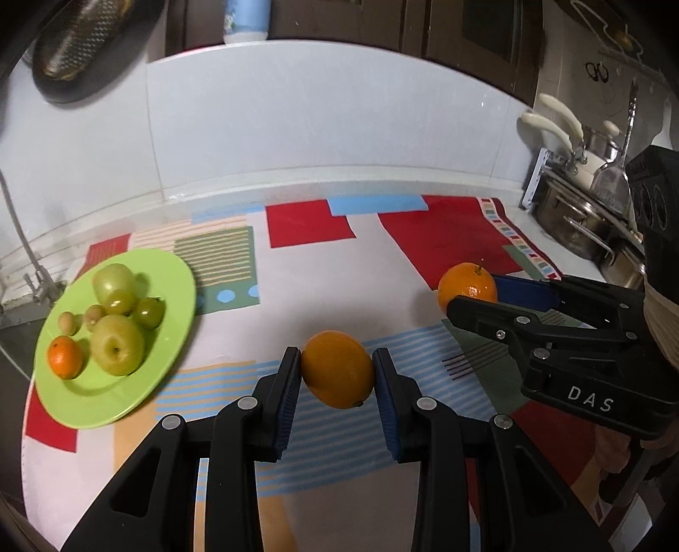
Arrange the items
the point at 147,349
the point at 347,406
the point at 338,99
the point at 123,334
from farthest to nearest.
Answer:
1. the point at 338,99
2. the point at 147,349
3. the point at 123,334
4. the point at 347,406

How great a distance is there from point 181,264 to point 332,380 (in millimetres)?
214

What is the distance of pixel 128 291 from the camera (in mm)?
183

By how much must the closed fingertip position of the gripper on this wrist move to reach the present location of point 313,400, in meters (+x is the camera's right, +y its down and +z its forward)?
(-0.016, 0.043, 0.039)

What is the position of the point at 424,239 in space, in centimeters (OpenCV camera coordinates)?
(11.5, -6.5, 32.6)

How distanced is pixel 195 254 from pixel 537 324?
319mm

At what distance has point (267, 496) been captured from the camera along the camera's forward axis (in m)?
0.117

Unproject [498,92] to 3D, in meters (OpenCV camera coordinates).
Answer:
(0.294, -0.355, 0.300)

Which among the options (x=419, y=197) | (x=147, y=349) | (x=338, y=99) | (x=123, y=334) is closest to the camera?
(x=123, y=334)

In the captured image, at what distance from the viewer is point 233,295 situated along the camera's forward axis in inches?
9.27

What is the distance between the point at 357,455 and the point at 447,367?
103mm

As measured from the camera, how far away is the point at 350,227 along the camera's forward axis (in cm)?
33.2

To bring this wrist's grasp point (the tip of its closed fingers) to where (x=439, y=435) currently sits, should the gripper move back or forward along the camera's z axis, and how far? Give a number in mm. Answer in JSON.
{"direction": "back", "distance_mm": 68}

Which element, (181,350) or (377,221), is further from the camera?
(377,221)

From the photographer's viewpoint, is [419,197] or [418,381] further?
[419,197]

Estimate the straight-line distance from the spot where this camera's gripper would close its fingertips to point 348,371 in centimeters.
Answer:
2.6

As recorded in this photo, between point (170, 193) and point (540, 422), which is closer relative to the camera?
point (540, 422)

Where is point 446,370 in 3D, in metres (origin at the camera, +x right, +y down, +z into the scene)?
(0.089, 0.066, 0.192)

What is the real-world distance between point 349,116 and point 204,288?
0.946 ft

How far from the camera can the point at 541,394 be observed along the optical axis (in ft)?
0.223

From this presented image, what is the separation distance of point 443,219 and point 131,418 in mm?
442

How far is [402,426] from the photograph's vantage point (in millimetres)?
71

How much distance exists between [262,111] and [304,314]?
25.8 centimetres

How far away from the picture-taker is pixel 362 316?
22.9 centimetres

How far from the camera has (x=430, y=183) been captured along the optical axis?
0.394 metres

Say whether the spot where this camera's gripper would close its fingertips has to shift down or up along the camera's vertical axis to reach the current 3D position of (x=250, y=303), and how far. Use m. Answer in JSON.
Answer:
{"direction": "up", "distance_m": 0.021}

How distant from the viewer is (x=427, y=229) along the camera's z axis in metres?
0.343
